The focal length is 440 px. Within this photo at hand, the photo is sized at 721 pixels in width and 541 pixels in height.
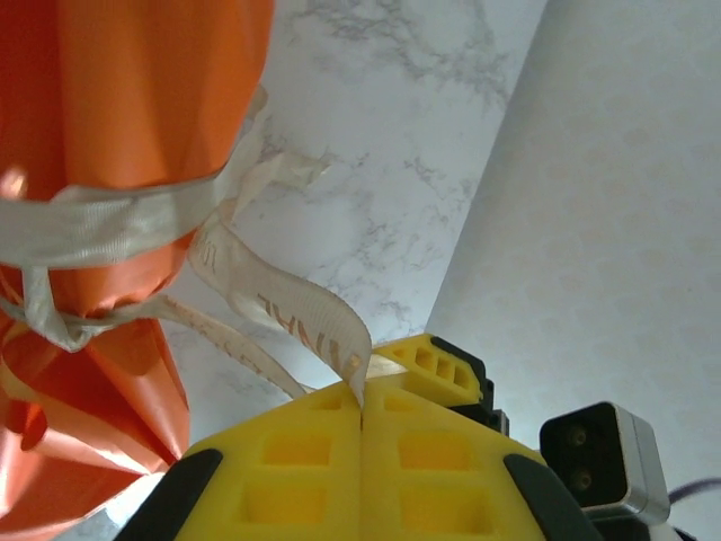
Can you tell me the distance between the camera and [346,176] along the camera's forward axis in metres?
0.39

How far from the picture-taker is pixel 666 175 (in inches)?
20.85

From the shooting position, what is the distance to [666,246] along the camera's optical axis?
0.53 m

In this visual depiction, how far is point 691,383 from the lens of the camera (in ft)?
1.72

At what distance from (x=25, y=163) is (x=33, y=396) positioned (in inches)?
3.76

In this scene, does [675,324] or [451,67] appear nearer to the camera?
[451,67]

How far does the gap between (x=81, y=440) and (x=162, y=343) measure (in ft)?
0.20

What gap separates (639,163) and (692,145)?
5.5 centimetres

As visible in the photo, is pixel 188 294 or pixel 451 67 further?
pixel 451 67

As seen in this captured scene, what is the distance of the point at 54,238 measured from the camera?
148mm

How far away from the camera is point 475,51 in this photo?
18.43 inches

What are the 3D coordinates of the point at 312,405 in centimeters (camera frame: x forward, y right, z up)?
(8.0, -0.8, -2.5)

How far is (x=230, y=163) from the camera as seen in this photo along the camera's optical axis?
19.7 centimetres

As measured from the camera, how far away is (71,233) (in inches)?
5.89

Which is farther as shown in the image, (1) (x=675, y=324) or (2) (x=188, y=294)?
(1) (x=675, y=324)

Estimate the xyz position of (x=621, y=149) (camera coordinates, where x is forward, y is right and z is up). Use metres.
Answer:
(0.556, 0.334, 0.152)

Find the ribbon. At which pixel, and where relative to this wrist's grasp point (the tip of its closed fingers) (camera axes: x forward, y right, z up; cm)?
[114, 220], offset (5.9, -8.7, 4.7)

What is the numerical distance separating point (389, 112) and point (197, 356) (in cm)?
26.5
